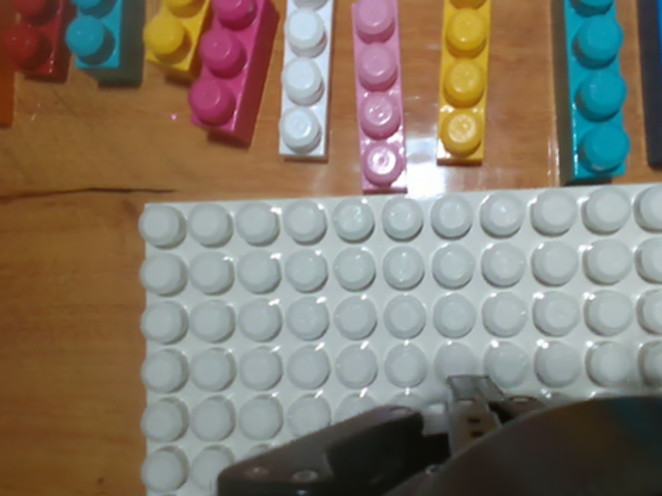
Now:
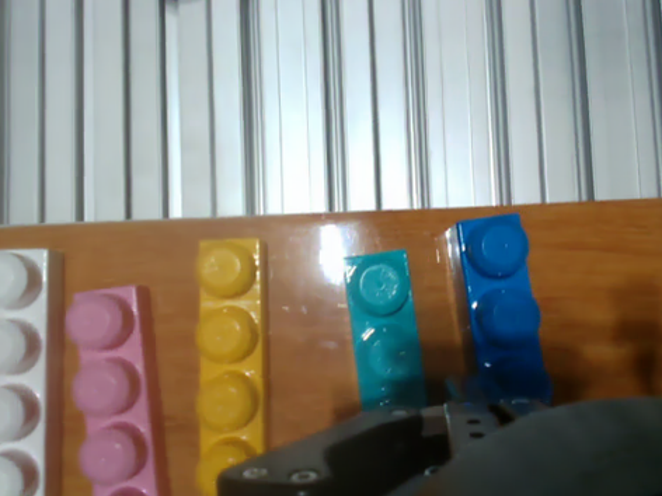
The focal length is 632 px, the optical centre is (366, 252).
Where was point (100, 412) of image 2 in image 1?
[374, 80]
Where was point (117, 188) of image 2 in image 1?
out of view
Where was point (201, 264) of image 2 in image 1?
out of view
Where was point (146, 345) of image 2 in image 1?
[400, 46]
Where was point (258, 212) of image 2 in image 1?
out of view
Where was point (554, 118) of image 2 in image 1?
out of view
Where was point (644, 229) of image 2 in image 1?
out of view
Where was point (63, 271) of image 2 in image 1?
out of view
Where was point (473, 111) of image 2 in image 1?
out of view
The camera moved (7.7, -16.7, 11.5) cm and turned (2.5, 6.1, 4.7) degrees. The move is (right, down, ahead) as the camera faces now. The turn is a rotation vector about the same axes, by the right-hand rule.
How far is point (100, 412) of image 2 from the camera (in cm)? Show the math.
Same point in image 1: (374, 80)
Lens distortion: small
Without the rotation = (374, 80) rotated by (-2.5, -6.1, -4.7) degrees = (294, 111)
Parallax in y = 111 - 412 = -301 px
Pixels from centre = 111 - 252 = -141 px
Depth = (focal length * move down - pixels from centre * move ahead) / parallax = (632 * (-16.7) - (-141) * 11.5) / (-301) = (-10554.4 - (-1621.5)) / (-301) = -8932.9 / (-301) = 29.7 cm
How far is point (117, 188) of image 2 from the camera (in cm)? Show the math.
Same point in image 1: out of view, so can't triangulate
Estimated depth: about 34.4 cm
